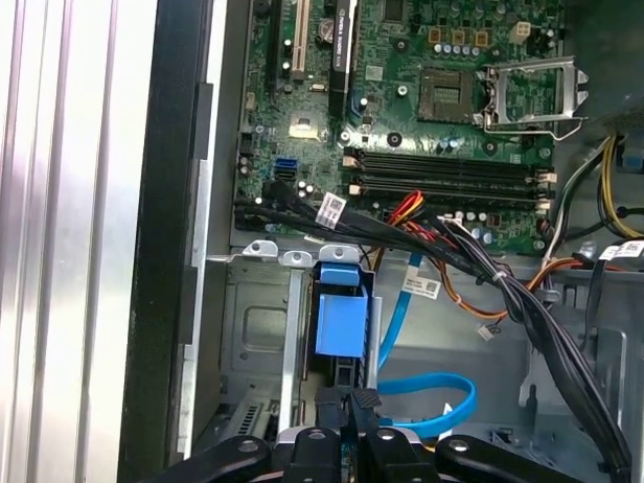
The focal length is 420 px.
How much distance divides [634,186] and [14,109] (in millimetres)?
512

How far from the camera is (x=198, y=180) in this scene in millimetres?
170

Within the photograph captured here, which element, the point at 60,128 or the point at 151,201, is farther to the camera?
the point at 60,128

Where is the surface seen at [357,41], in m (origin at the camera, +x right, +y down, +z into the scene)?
(0.022, -0.125, 0.260)

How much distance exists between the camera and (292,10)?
323 millimetres

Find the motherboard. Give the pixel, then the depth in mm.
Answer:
(435,87), 326 mm

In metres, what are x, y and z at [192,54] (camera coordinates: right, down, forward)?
(-0.052, -0.075, 0.166)

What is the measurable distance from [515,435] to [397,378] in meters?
0.104

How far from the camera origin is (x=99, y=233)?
33.9 centimetres

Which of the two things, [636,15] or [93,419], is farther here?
[93,419]

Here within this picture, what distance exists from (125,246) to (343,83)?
8.58 inches

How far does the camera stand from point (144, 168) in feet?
0.539

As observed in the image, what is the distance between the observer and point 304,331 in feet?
0.609

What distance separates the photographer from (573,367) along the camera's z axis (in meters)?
0.221

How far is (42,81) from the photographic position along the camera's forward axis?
0.341 m

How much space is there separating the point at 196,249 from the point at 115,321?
0.703 feet

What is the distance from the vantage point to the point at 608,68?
0.279 meters
